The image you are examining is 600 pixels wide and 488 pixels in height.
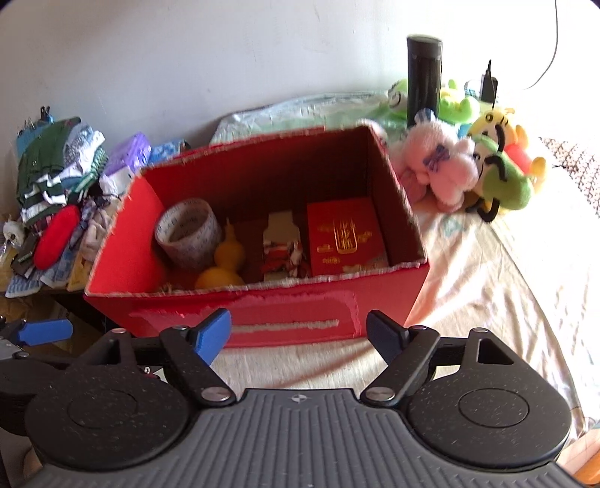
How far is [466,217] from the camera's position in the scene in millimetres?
354

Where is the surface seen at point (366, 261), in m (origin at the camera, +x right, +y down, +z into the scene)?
(0.069, 0.019, 0.284)

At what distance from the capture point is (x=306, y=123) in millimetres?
564

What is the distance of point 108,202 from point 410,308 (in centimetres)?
59.4

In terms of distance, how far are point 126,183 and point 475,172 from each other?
65.3 cm

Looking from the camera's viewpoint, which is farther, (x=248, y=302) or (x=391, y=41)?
(x=391, y=41)

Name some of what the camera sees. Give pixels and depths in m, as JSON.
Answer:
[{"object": "box", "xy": [259, 319], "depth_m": 0.221}]

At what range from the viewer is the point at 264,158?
32.1cm

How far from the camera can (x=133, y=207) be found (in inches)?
11.58

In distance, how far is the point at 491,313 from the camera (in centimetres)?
26.3

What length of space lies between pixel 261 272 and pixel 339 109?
436 millimetres

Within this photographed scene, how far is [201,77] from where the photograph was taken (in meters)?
0.593

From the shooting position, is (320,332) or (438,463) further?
(320,332)

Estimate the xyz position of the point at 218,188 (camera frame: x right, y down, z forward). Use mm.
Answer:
(-107, -72, 351)

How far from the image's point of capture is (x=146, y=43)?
1.604 feet

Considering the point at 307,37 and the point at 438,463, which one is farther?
the point at 307,37

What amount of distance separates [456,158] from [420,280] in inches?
8.11

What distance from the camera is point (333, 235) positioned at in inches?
12.24
